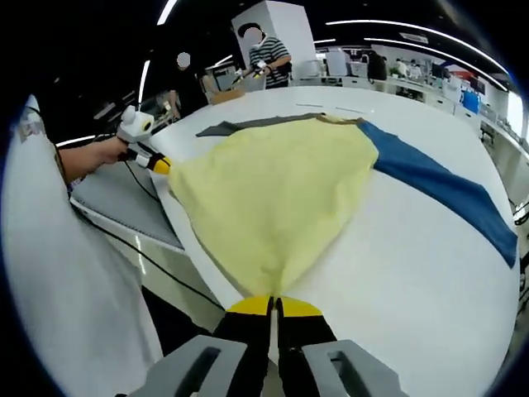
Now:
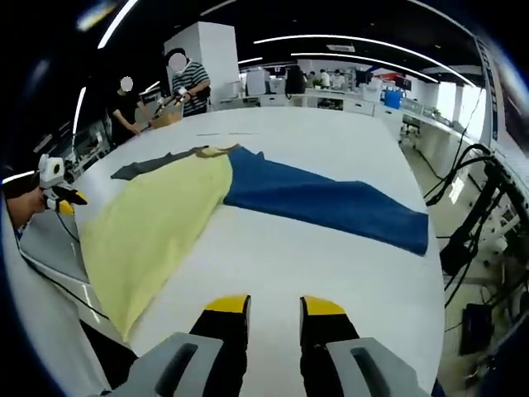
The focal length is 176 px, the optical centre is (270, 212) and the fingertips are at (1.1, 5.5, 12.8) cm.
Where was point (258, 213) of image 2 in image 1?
[410, 187]
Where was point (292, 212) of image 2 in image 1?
[439, 196]
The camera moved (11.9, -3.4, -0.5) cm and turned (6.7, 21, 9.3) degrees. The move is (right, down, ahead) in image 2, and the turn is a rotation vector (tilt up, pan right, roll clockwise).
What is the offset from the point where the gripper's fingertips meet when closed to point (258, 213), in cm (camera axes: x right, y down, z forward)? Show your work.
Match in image 1: (410, 187)
Lens distortion: too large to triangulate
Depth ≈ 22.4 cm
Right of the camera = (x - centre x) × depth / focal length = (258 - 270) × 22.4 / 176 = -1.5 cm
Down from the camera = (y - centre y) × depth / focal length = (213 - 212) × 22.4 / 176 = 0.1 cm
From the fingertips = (right, down, depth) - fingertips = (-1.5, 0.1, 22.4) - (1.1, 5.5, 12.8) = (-2.6, -5.4, 9.6) cm
Between the fingers? no
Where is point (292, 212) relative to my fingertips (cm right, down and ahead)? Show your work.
Match in image 1: (439, 196)
Lens distortion: too large to triangulate
Depth ≈ 21.9 cm
Right of the camera = (x - centre x) × depth / focal length = (292 - 270) × 21.9 / 176 = 2.7 cm
Down from the camera = (y - centre y) × depth / focal length = (212 - 212) × 21.9 / 176 = 0.0 cm
From the fingertips = (right, down, depth) - fingertips = (2.7, 0.0, 21.9) - (1.1, 5.5, 12.8) = (1.6, -5.5, 9.1) cm
Between the fingers? no
